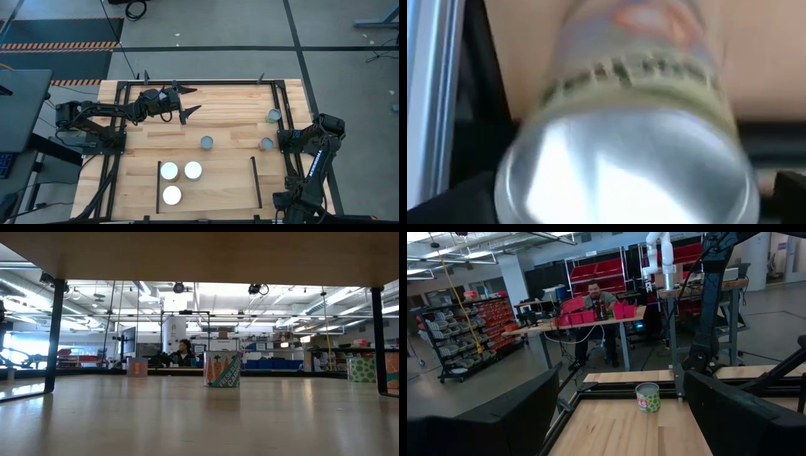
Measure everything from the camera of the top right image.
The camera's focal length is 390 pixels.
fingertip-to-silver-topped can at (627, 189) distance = 8mm.
